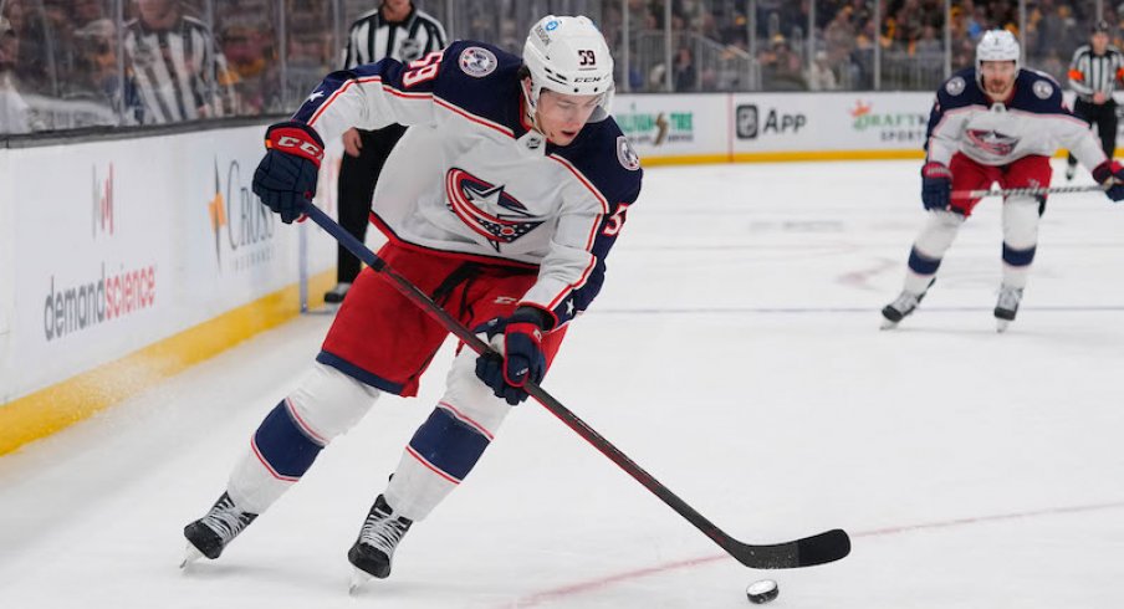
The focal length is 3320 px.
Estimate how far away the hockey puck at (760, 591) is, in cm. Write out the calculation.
Opposite edges: (745, 591), (779, 591)
Actual size ~ 5.3 cm
Size in the image = 779 - 745 = 34 px
Distance = focal length * actual size / size in the image = 3320 * 5.3 / 34 = 517.5 cm
